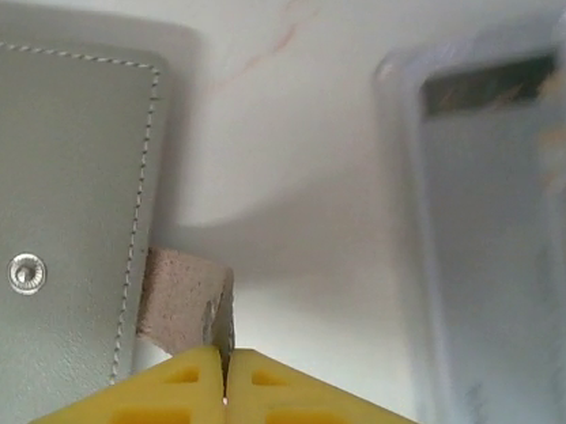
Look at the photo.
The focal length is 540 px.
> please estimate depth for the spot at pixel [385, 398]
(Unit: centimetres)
13.5
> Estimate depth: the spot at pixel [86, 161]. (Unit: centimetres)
11.6
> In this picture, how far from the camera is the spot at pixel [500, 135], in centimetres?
10.7
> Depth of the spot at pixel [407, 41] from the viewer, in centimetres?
12.5
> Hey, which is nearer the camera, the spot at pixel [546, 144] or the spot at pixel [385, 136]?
spot at pixel [546, 144]
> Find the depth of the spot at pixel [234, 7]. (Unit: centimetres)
12.2
